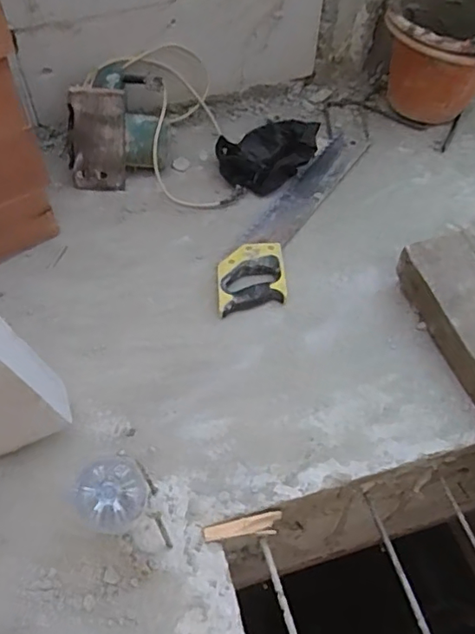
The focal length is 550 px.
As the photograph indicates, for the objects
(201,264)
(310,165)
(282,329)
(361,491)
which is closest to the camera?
(361,491)

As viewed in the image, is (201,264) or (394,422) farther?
(201,264)

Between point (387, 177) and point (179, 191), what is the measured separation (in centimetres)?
40.0

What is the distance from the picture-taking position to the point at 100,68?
3.439 feet

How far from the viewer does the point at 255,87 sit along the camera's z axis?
125.1cm

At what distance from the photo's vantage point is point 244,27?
116.4cm

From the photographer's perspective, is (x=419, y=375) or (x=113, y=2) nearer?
(x=419, y=375)

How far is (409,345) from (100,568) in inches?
21.39

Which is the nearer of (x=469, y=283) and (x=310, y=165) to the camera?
(x=469, y=283)

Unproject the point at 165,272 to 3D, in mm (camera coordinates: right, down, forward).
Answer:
(-131, -79, 984)

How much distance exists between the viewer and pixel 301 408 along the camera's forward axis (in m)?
0.784

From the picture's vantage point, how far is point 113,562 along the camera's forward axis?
64.6 cm

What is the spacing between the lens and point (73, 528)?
0.674 meters

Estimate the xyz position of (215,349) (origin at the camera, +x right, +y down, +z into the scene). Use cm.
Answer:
(-3.5, 5.1, 83.9)

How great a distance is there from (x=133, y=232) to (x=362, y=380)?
1.698 feet

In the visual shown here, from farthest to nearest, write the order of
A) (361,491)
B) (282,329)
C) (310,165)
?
(310,165) > (282,329) > (361,491)

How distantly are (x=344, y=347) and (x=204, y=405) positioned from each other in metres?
0.237

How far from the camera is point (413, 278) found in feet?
2.767

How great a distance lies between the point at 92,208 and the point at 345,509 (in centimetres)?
71.6

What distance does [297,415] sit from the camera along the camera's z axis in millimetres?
776

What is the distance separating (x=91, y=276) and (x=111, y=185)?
217 millimetres

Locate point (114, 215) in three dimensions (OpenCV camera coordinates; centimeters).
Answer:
(-24.0, -19.7, 106.5)

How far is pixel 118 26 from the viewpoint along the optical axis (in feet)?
3.337
